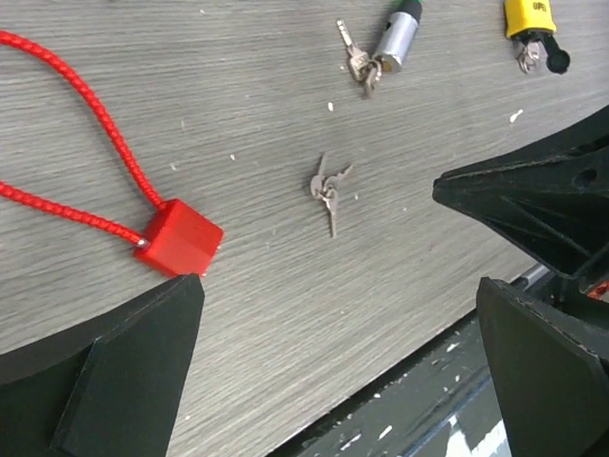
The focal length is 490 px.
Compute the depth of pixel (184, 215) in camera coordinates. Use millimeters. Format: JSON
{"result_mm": 240}

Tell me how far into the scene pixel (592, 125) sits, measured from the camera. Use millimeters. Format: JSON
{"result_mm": 191}

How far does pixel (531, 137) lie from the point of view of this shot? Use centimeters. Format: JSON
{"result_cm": 47.3}

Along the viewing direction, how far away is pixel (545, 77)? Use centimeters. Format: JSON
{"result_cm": 48.8}

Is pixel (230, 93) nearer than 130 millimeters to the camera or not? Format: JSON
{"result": false}

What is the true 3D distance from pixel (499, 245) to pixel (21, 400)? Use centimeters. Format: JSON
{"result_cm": 42.9}

